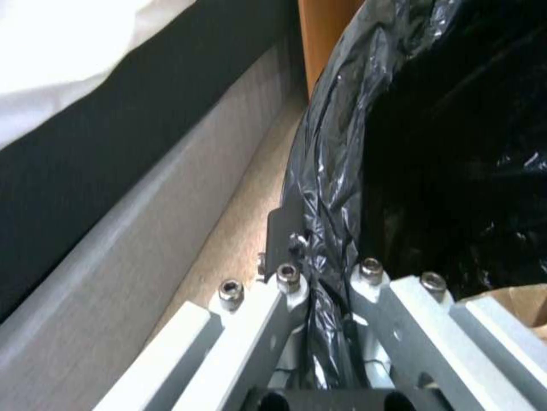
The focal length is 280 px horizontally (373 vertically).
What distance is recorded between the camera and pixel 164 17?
0.38 m

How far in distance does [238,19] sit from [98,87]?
0.29 meters

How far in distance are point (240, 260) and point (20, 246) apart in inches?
13.46

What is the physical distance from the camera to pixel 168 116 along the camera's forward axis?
0.46 m

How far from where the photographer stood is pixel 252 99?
0.70m

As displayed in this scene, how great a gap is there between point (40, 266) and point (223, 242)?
0.32 metres

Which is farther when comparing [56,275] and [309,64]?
[309,64]

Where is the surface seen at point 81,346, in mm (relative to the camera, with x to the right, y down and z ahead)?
(-281, 151, 397)

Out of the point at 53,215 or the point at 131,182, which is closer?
the point at 53,215

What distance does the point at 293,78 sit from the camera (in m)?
0.89

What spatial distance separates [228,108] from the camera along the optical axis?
598 millimetres

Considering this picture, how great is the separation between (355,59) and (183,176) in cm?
43.1

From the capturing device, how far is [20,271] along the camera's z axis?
0.34 metres

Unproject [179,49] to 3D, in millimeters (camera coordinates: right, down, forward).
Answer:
(-150, -189, 438)

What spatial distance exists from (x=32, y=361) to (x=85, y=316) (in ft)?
0.21

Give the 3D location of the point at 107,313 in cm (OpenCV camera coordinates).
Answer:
(-25.7, 12.2, 42.3)

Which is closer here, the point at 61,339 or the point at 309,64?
the point at 61,339

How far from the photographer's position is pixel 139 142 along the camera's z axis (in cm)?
42.5

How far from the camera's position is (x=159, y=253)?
1.624 feet

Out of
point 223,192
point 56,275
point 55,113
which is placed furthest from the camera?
point 223,192

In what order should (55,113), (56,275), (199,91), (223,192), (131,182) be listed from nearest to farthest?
(55,113) < (56,275) < (131,182) < (199,91) < (223,192)

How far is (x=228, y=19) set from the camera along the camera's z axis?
1.682 feet

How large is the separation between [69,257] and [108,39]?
8.95 inches
